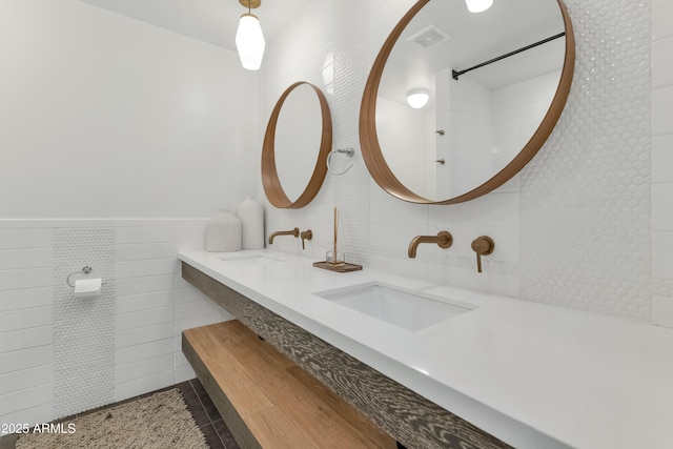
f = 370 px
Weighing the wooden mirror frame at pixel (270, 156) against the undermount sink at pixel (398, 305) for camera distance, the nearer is the undermount sink.
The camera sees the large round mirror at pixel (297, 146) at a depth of 2.06 meters.
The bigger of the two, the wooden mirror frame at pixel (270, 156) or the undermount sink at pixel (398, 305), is the wooden mirror frame.
